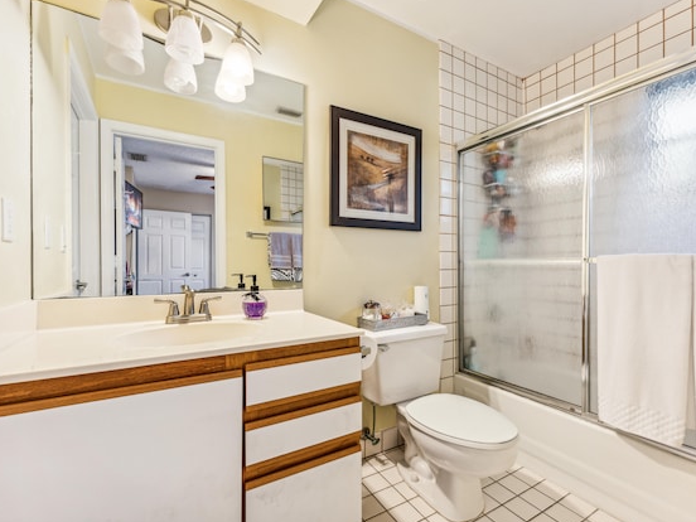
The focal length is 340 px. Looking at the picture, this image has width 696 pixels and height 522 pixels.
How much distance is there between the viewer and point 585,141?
1.44 meters

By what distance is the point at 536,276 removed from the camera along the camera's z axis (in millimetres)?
1651

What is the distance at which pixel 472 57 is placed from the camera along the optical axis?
2091 millimetres

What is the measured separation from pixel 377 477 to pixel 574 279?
1.30m

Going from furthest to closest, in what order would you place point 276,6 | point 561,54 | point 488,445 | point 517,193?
point 561,54 > point 517,193 > point 276,6 > point 488,445

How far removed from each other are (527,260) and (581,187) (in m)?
0.42

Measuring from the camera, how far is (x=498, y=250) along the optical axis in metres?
1.83

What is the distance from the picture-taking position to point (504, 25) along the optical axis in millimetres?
1819

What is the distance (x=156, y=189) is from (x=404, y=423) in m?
1.49

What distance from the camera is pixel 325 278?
1610 mm

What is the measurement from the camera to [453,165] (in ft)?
6.66

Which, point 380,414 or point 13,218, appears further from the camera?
point 380,414

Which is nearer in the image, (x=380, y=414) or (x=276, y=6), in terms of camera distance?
(x=276, y=6)

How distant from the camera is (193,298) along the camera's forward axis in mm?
1308

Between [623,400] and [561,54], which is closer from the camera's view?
[623,400]

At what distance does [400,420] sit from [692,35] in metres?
2.36

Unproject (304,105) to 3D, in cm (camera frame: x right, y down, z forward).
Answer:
(-19, -71, 156)

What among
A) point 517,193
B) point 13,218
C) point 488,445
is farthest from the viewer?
point 517,193

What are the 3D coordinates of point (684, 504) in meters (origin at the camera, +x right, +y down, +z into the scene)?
(1.17, 0.85, 1.11)

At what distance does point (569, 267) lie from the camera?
151cm

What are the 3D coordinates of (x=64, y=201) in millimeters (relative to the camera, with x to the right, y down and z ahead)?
(-953, -203, 1200)

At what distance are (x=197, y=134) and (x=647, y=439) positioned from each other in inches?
81.7

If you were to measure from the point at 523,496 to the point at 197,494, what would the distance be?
135 centimetres
